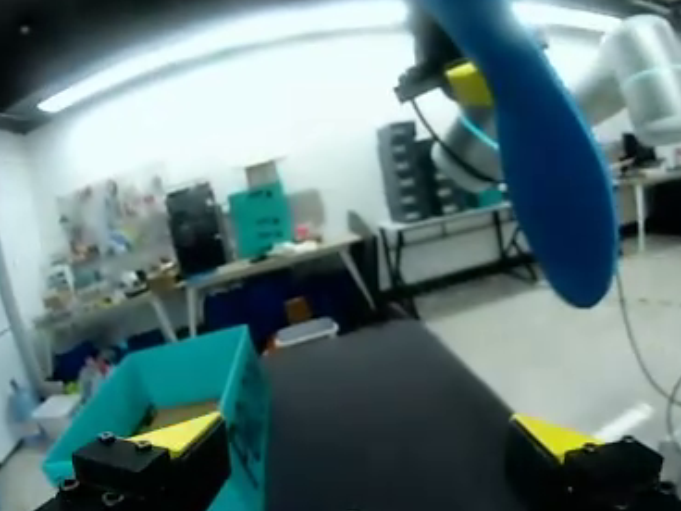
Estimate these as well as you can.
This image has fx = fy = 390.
(1) Pixel (376,173) closer than 5m to the lens? (Y/N)
Solution: Y
(2) What distance is there between pixel (376,173) and pixel (628,265)? (in m)
Solution: 2.35
(3) Measure how far pixel (121,150) and pixel (361,276) are from each other. (in m)
Solution: 2.32
(4) Work out how far pixel (328,110) is from the camera's viewpoint. (in m)
Solution: 3.04
(5) Could you estimate how far pixel (319,56) is from the camera? (in m)
Solution: 2.98
